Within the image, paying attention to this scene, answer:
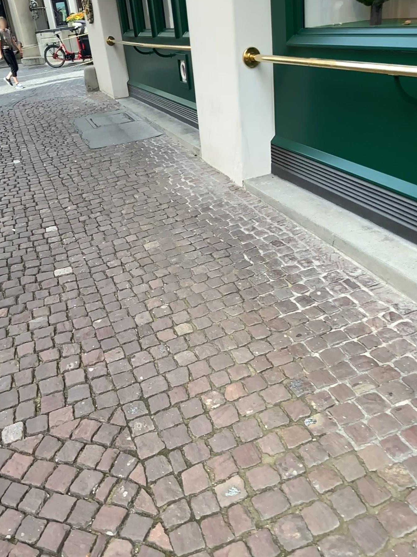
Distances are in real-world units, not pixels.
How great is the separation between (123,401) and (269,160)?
2678 millimetres

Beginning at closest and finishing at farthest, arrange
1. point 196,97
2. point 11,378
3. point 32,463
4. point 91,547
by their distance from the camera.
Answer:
point 91,547
point 32,463
point 11,378
point 196,97

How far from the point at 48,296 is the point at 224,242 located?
3.89 ft

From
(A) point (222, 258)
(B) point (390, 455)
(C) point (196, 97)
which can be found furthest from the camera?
(C) point (196, 97)

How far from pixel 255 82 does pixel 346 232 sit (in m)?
1.56

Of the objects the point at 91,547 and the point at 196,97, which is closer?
the point at 91,547

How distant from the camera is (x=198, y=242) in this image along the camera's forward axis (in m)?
3.41

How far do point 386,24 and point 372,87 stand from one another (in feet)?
1.15

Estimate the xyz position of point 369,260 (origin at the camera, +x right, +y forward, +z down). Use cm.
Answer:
(89, 277, -10)

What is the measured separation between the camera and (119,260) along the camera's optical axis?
10.9ft

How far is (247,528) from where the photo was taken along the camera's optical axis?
5.20ft

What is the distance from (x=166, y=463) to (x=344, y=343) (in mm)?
978

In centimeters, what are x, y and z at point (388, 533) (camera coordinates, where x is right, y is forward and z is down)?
(54, 151, 77)

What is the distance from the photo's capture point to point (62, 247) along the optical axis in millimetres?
3621

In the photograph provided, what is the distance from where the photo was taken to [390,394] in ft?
6.48

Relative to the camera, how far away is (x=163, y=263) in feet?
10.5

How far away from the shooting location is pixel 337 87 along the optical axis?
3136mm

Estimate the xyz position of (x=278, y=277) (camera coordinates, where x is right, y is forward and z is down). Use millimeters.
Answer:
(402, 2876, -5)

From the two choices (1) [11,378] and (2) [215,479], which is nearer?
(2) [215,479]

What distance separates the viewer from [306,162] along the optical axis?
12.0ft

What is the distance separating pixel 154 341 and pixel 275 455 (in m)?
0.93

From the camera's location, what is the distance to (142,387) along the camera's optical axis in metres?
2.23

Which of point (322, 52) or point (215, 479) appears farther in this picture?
point (322, 52)
